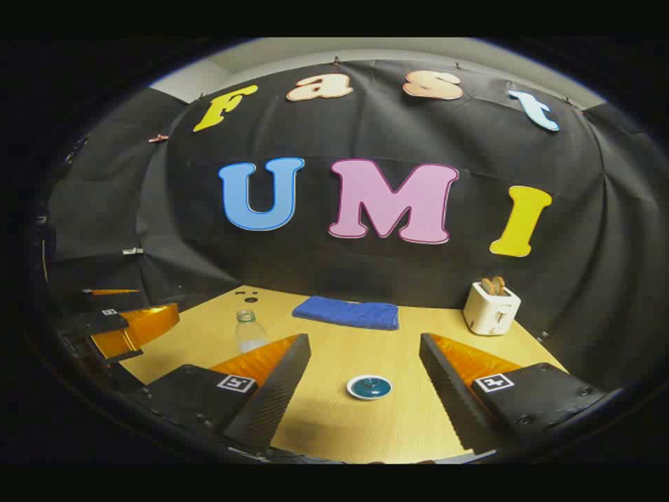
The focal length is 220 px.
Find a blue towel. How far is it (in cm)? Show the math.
Location: (374, 316)
Opposite edges: (297, 307), (398, 318)
Size in the image = √((398 − 297)² + (318 − 307)²) = 102 px
Physical size ≈ 35.8 cm
Distance = focal length × physical size / size in the image = 220 × 35.8 / 102 = 77.2 cm
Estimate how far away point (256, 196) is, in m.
0.657
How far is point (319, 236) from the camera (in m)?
0.722
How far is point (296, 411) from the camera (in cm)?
30.8
